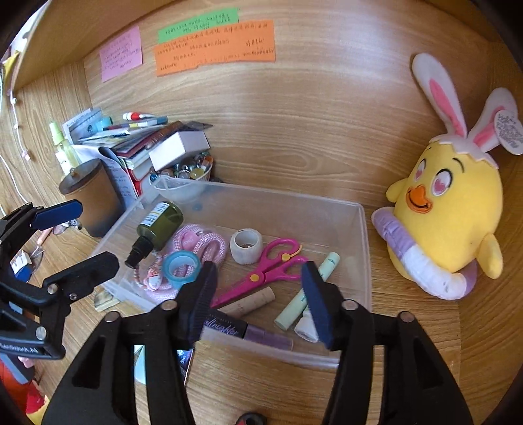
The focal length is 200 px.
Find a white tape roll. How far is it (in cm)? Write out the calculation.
Pixel: (245, 244)
Edge pixels: (243, 229), (249, 263)
Span in the image = sqrt((249 - 243)^2 + (263 - 229)^2) = 35 px
Physical span ≈ 4.2 cm
Depth = focal length * physical span / span in the image = 200 * 4.2 / 35 = 24.0 cm
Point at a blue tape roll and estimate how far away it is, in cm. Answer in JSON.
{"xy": [182, 257], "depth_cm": 19.1}
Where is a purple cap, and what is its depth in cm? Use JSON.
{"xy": [255, 334], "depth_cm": 15.0}
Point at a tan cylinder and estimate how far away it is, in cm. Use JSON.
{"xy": [88, 183], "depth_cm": 21.7}
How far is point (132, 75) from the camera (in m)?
0.260
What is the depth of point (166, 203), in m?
0.234
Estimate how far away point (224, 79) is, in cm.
24.2
